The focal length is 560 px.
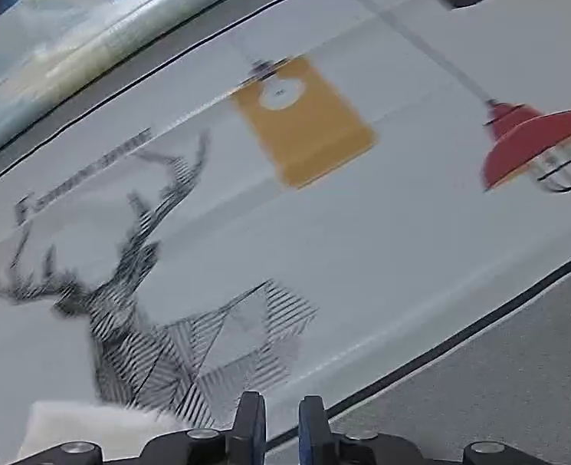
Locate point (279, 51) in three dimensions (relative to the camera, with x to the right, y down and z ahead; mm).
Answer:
(-4, -132, 404)

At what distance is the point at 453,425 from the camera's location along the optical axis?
0.22 m

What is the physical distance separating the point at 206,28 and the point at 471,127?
0.26 m

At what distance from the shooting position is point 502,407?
0.715 feet

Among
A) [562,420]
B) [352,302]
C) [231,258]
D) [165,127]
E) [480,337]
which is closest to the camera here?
[562,420]

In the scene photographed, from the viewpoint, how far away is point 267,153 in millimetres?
347

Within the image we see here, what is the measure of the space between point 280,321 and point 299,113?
14.3 cm

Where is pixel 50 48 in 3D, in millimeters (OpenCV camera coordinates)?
(-241, -192, 536)

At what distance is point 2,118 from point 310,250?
1.126ft

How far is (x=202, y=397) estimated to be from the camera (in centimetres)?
26.6

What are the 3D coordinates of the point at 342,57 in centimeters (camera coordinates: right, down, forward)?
(3.8, -11.9, 37.7)

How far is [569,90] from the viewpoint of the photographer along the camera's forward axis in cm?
29.9

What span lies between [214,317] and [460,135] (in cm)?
16.6

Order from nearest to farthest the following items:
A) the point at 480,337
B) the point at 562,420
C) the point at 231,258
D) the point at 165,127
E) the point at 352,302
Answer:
the point at 562,420, the point at 480,337, the point at 352,302, the point at 231,258, the point at 165,127

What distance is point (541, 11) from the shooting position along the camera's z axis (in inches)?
13.54

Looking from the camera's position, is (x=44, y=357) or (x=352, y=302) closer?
(x=352, y=302)

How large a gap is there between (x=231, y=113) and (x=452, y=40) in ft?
0.51

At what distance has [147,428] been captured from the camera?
247 millimetres

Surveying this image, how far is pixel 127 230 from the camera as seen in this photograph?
0.35 m

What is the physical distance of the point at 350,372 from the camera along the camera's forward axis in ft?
0.82

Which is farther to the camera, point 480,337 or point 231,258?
point 231,258

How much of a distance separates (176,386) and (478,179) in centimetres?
18.7
